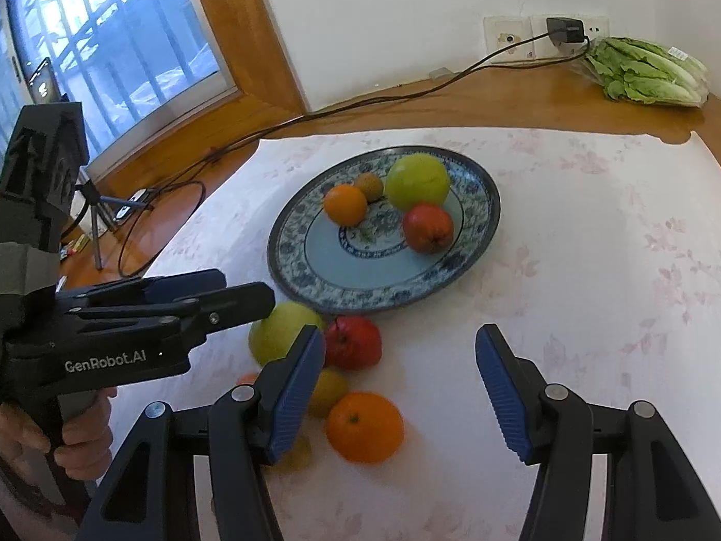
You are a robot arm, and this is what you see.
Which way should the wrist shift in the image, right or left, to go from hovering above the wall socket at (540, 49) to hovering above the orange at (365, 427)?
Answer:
Left
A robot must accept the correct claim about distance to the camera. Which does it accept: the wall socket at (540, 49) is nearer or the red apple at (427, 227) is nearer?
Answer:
The red apple is nearer
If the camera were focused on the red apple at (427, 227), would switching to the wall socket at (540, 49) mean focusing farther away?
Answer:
Yes
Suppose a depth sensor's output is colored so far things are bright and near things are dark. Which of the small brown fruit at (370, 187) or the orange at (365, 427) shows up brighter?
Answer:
The small brown fruit
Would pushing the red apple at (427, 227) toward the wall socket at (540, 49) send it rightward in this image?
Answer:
Yes
